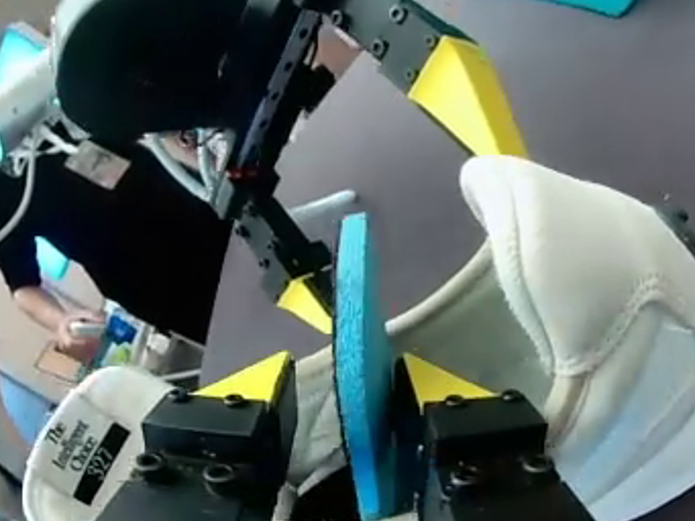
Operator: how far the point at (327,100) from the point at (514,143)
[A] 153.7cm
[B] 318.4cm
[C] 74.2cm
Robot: C
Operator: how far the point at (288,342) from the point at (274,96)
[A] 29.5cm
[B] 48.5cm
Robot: A
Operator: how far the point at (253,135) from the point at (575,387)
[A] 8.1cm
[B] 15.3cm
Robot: B
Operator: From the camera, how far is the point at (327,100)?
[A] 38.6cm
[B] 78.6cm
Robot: B
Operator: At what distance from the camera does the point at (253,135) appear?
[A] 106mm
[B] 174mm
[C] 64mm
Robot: B
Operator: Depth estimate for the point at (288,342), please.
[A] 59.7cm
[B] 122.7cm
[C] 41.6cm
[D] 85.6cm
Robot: C
